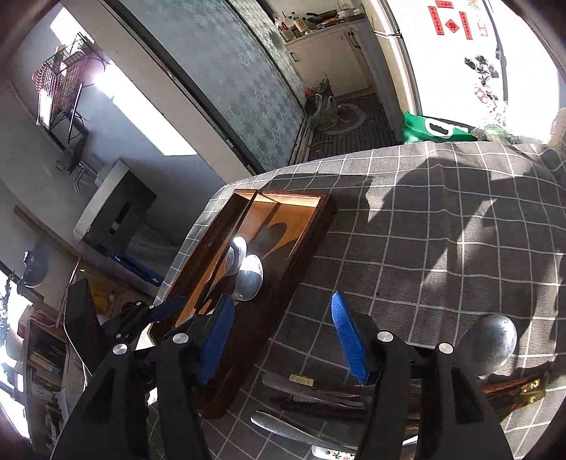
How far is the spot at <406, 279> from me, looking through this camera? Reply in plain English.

16.4 centimetres.

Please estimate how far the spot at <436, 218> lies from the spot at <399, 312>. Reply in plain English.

Roughly 9.9 centimetres.

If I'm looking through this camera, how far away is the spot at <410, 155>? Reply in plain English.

Looks like 23.2 centimetres.

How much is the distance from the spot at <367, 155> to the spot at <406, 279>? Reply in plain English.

It comes to 18.8 centimetres.

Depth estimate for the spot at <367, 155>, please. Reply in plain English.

Close to 27.4 centimetres.

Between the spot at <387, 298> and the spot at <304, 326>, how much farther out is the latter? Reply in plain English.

by 2.6 centimetres

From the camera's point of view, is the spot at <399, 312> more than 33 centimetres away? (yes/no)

No

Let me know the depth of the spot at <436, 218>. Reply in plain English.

The camera is 17.3 centimetres from the spot at <436, 218>.

